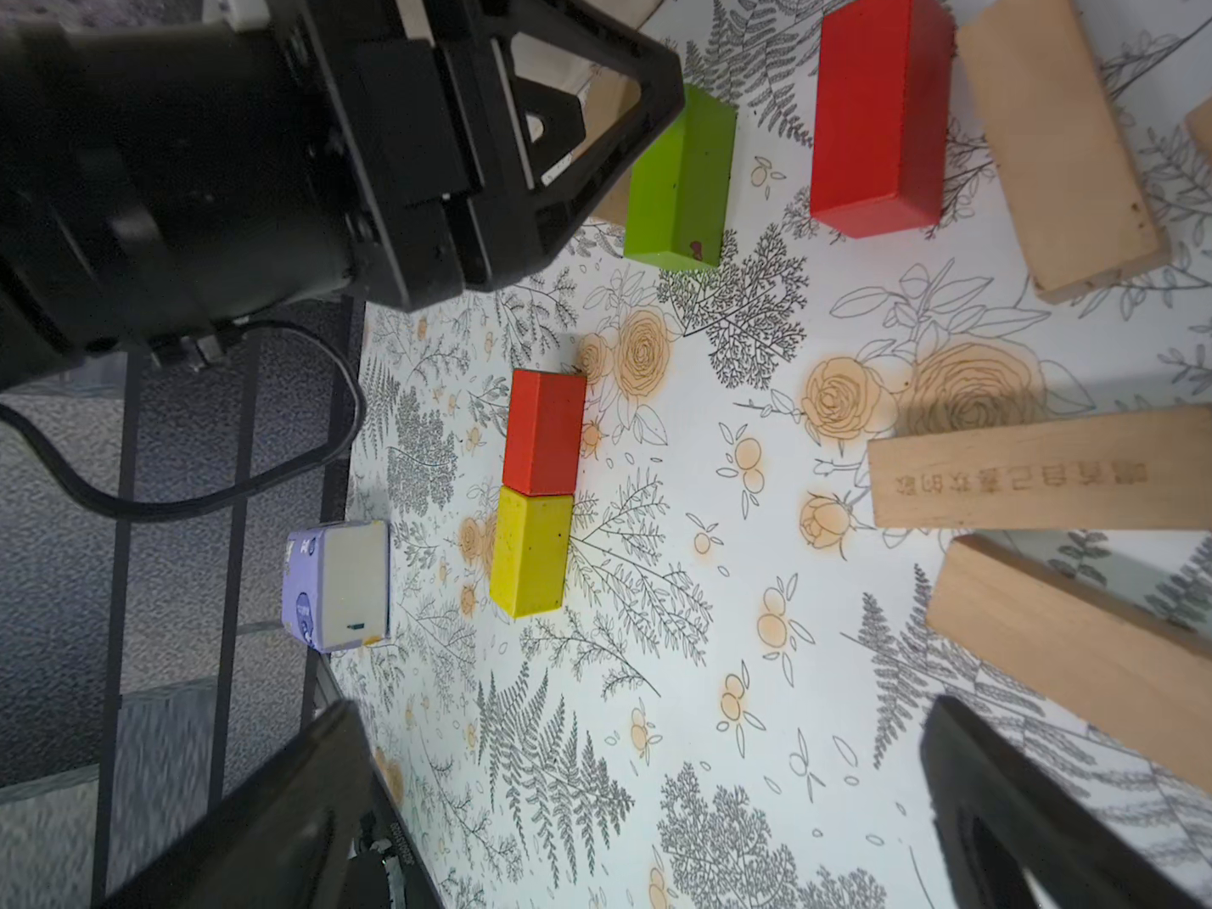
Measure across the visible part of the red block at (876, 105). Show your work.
Actual span ≈ 3.7 cm
Opposite edges: (817, 101), (947, 110)
Apparent span = √((947 − 817)² + (110 − 101)²) = 130 px
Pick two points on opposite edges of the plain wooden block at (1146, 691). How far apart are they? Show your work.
Actual span ≈ 2.6 cm
Opposite edges: (1119, 741), (1180, 630)
Apparent span = √((1180 − 1119)² + (741 − 630)²) = 127 px
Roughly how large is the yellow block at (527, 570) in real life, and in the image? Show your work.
Actual span ≈ 5.8 cm
Opposite edges: (523, 615), (536, 497)
Apparent span = √((536 − 523)² + (615 − 497)²) = 119 px
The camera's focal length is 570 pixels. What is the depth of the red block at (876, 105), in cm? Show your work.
Distance from the camera = focal length × actual span ÷ apparent span = 570 × 3.7 ÷ 130 = 16.2 cm
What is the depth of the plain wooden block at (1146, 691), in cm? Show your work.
Distance from the camera = focal length × actual span ÷ apparent span = 570 × 2.6 ÷ 127 = 11.7 cm
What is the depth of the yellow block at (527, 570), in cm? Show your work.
Distance from the camera = focal length × actual span ÷ apparent span = 570 × 5.8 ÷ 119 = 27.8 cm
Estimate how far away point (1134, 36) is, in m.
0.14
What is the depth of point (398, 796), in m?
0.48
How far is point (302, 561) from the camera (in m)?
0.51
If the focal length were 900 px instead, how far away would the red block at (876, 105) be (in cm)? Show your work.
Distance from the camera = focal length × actual span ÷ apparent span = 900 × 3.7 ÷ 130 = 25.6 cm
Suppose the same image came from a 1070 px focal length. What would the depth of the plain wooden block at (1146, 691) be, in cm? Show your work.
Distance from the camera = focal length × actual span ÷ apparent span = 1070 × 2.6 ÷ 127 = 21.9 cm
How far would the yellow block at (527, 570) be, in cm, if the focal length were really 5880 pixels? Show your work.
Distance from the camera = focal length × actual span ÷ apparent span = 5880 × 5.8 ÷ 119 = 286.6 cm
